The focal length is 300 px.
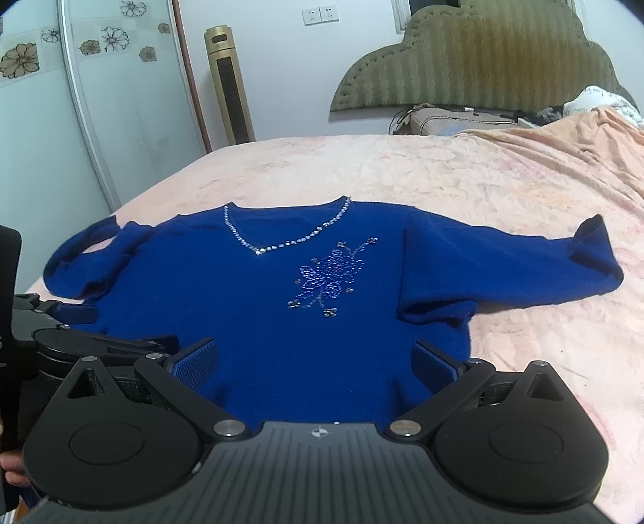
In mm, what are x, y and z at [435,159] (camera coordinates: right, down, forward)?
(221, -208, 503)

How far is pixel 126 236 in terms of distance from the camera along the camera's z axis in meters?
0.368

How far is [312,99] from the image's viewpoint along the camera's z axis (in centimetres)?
134.1

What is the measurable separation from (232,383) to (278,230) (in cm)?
20.3

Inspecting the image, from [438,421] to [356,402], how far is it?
12.2 cm

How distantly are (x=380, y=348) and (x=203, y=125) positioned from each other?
1.688 m

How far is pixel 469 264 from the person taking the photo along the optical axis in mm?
225

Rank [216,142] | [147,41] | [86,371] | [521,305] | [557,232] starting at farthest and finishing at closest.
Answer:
[216,142] > [147,41] > [557,232] > [521,305] > [86,371]

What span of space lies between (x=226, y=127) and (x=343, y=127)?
0.589m

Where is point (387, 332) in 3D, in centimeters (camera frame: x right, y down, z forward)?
(5.1, 4.5, 21.2)

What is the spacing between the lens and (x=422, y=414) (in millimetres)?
62

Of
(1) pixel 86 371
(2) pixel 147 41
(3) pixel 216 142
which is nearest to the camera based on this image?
(1) pixel 86 371

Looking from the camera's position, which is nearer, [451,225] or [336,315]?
[336,315]

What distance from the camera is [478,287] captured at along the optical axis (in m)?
0.208

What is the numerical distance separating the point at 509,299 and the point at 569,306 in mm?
67

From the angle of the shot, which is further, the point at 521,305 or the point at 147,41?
the point at 147,41

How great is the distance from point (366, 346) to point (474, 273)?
0.347 feet

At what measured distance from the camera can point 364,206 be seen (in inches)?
14.57

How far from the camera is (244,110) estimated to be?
3.988ft

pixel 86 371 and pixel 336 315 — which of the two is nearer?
pixel 86 371

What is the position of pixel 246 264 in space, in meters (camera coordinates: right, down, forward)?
(-0.075, -0.007, 0.310)

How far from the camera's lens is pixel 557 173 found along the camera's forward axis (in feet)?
1.283

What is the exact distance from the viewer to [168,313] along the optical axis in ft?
0.867
